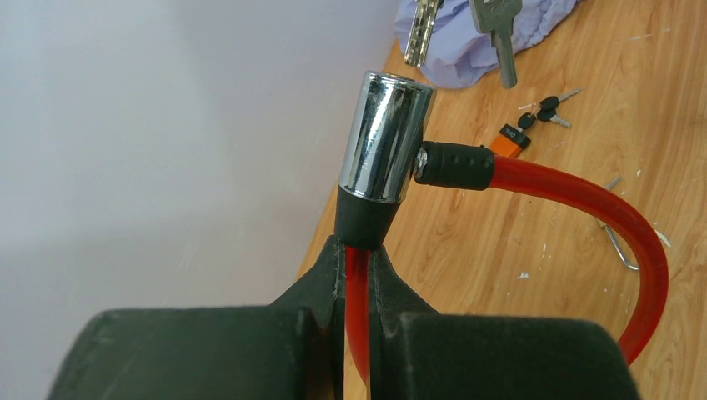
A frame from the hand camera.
Operator: How long is the chrome cylinder near [396, 100] at its longest point?
A: 39 millimeters B: 19 millimeters
Robot: A
Operator: In the real world, how wide is the chrome cylinder near [396, 100]?
A: 104 millimeters B: 49 millimeters C: 23 millimeters D: 222 millimeters
Robot: C
Operator: Which is further into the scene, the chrome cylinder near [396, 100] or the small key near [551, 102]?
A: the small key B: the chrome cylinder
Robot: A
